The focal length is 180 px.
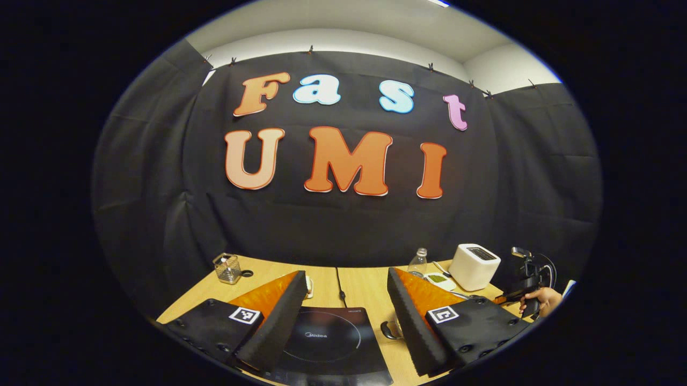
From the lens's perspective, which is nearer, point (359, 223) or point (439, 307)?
point (439, 307)

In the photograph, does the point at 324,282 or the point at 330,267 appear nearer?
the point at 324,282

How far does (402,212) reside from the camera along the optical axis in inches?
29.72

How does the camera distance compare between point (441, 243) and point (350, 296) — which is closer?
point (350, 296)

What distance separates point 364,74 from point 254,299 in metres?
0.989

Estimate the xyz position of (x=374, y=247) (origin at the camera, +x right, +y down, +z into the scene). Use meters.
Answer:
(0.156, 0.285, 0.774)

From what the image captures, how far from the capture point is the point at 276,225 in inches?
29.28

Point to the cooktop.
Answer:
[327,338]

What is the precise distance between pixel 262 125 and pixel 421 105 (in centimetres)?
78.6

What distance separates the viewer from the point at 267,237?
75.2 cm

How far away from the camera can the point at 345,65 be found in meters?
0.655

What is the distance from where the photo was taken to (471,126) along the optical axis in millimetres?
713

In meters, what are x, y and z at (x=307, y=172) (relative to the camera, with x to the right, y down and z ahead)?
(-0.147, -0.109, 0.714)

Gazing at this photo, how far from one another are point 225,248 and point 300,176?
64.8 centimetres

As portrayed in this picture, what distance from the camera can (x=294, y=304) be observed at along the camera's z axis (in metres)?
0.101

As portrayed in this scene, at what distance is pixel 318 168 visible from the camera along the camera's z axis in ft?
2.336

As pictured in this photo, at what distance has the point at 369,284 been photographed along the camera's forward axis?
1.887 ft

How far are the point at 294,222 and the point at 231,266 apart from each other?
1.192 ft

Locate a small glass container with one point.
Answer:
(228, 268)
